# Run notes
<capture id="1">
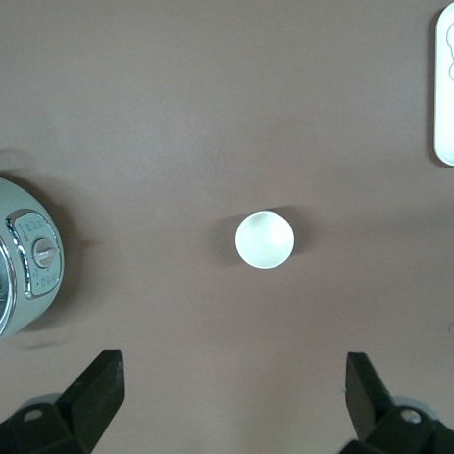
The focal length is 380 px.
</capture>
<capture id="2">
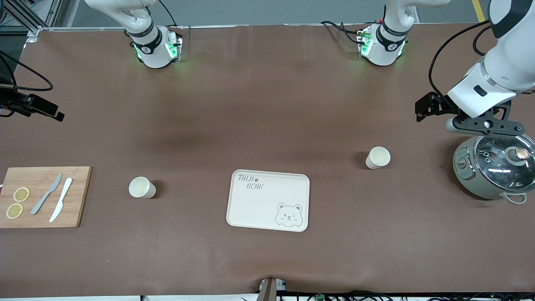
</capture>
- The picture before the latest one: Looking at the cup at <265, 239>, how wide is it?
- I'd estimate 8.1 cm.
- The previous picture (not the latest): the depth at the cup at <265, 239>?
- Roughly 55.3 cm.
